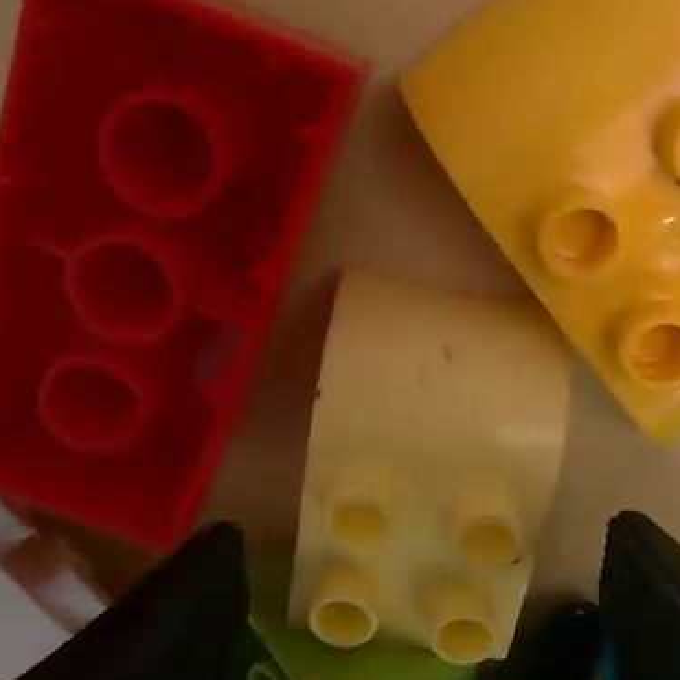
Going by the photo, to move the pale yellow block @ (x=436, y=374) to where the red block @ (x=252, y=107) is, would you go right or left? left
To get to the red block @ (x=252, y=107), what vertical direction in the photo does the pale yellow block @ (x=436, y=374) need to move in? up
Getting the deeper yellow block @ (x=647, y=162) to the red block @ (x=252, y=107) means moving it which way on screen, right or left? left
